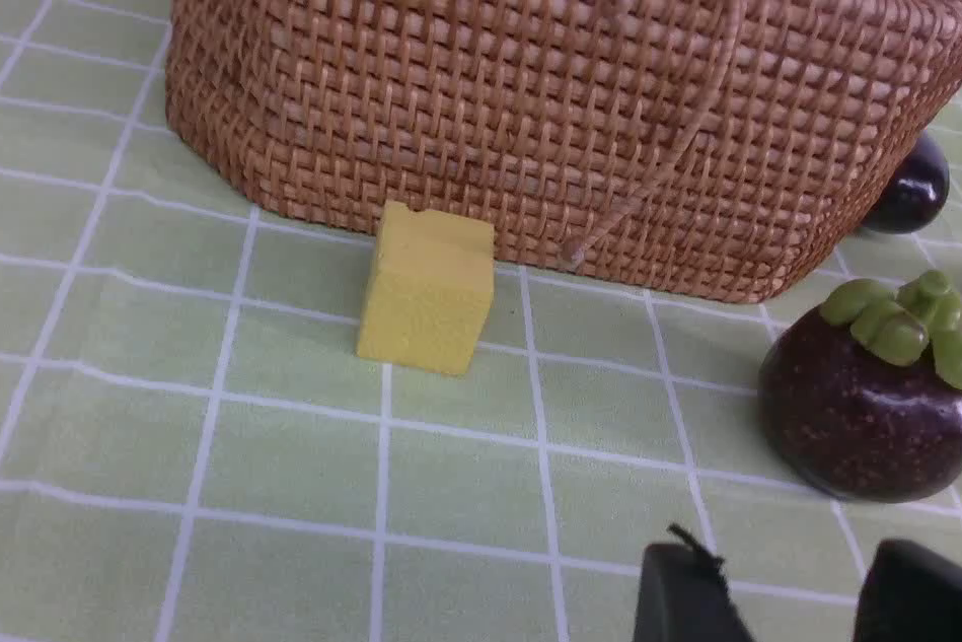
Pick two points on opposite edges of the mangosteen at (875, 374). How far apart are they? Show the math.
Real size: about 6.8 cm
Opposite edges: (865, 279), (889, 503)
Apparent size = sqrt((889 - 865)^2 + (503 - 279)^2) = 225 px
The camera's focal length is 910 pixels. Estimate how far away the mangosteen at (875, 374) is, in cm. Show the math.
Depth = focal length * real size / apparent size = 910 * 6.8 / 225 = 27.5 cm
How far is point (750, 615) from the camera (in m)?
0.26
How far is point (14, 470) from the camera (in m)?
0.23
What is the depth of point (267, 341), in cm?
28.5
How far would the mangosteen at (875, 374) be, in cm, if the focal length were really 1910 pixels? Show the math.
Depth = focal length * real size / apparent size = 1910 * 6.8 / 225 = 57.7 cm
